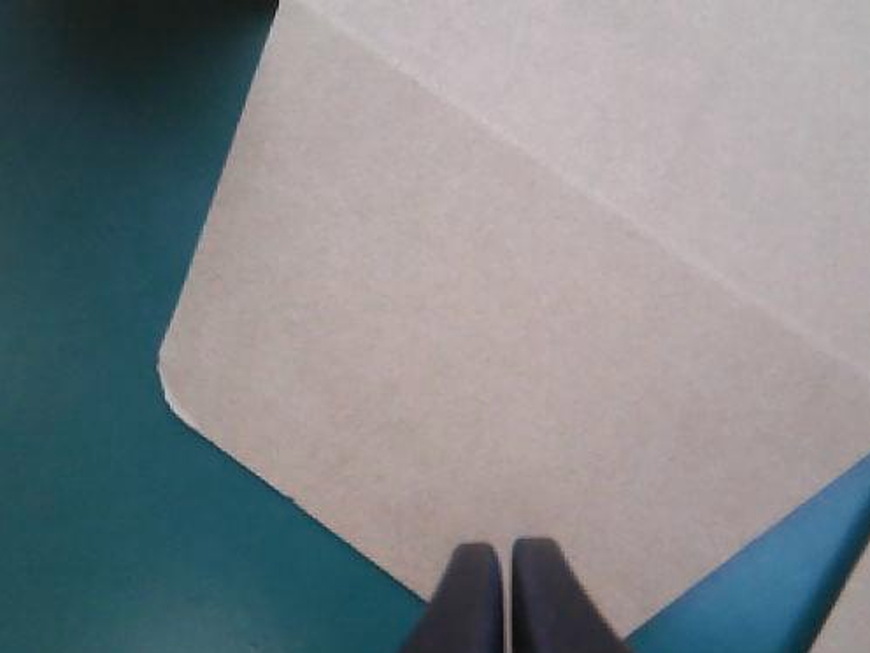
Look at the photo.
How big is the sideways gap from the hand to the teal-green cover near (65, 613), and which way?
left by 3.7 in
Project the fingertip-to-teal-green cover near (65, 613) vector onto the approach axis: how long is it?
~2.2 in
